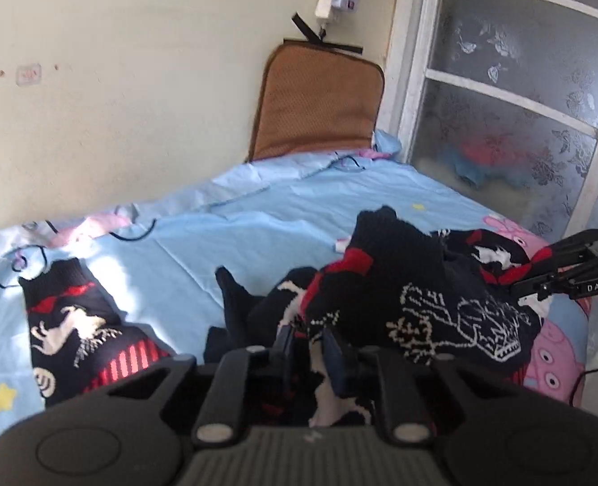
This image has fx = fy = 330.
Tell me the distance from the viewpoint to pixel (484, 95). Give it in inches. 23.2 in.
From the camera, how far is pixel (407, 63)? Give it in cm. 66.7 cm.
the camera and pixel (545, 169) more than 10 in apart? Yes.
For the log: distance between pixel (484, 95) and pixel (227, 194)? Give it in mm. 567 mm.
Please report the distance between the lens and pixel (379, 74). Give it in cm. 65.2 cm.
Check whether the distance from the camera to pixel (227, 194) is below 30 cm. No.
